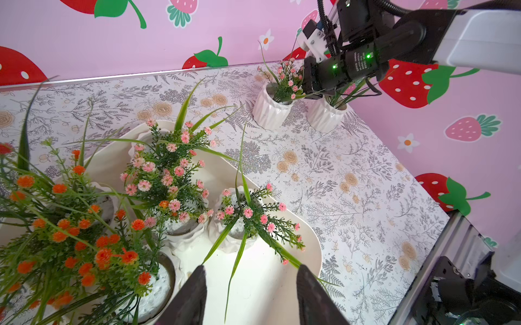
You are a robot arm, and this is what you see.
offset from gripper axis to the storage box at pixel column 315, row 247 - right 9.9 centimeters, down 15.1 centimeters
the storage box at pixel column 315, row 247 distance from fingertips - 23.3 centimeters
